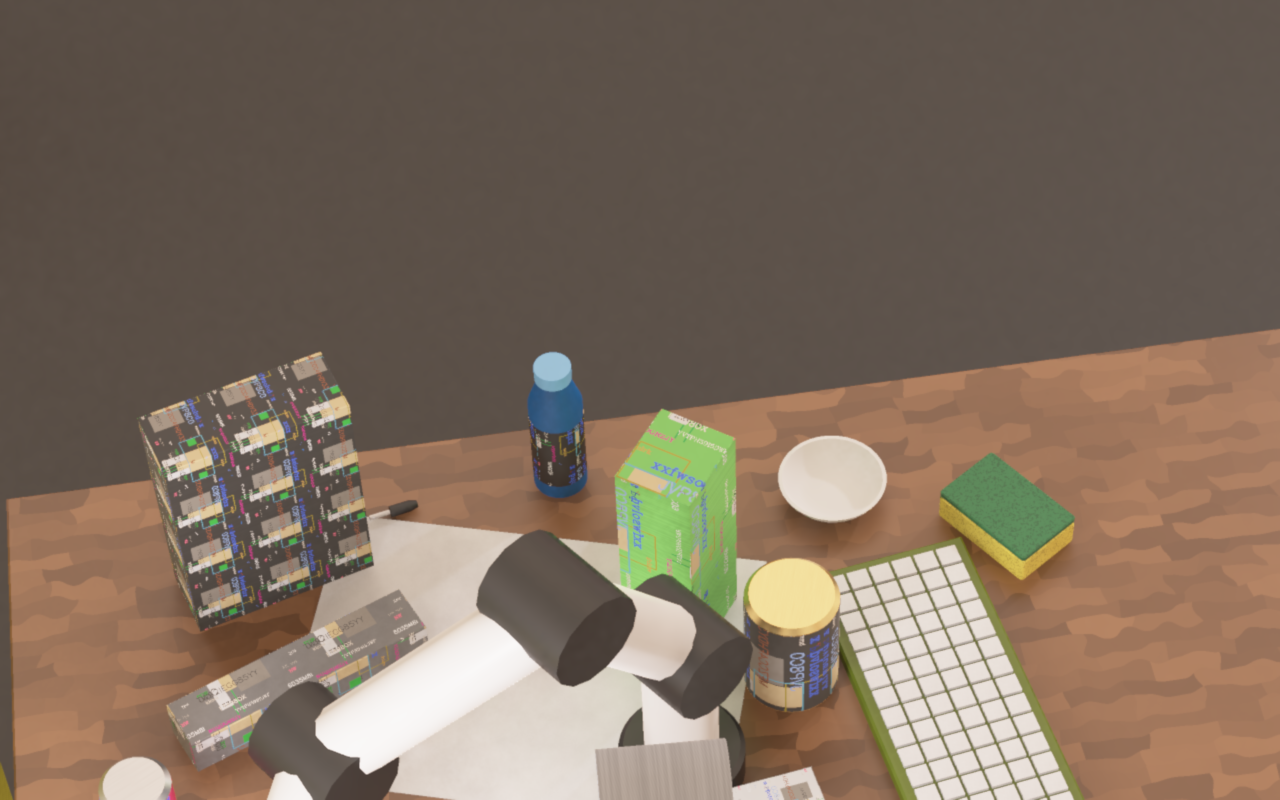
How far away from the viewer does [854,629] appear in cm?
251.9

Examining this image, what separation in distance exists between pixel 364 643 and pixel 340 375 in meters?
1.164

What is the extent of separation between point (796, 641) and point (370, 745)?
361 mm

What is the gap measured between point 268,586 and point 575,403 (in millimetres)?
286

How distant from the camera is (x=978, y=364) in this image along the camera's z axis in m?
3.617

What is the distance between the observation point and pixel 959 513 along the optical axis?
8.468 feet

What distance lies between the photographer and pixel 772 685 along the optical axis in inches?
96.95

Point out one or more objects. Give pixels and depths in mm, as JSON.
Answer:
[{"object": "bowl", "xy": [832, 478], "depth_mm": 2633}, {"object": "plug", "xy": [397, 509], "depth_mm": 2619}]

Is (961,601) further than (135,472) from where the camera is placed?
No

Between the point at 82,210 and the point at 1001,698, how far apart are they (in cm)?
170.2

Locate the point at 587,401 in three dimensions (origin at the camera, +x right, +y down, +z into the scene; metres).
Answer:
(-0.059, 0.002, 3.598)

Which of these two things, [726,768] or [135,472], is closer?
[726,768]

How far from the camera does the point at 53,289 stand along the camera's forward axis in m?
3.732

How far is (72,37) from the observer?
13.142ft

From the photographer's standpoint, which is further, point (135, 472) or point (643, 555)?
point (135, 472)

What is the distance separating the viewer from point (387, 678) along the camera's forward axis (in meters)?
2.222

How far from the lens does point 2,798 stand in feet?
9.628

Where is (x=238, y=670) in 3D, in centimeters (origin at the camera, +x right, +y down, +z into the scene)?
(-31.3, 21.1, 248.5)
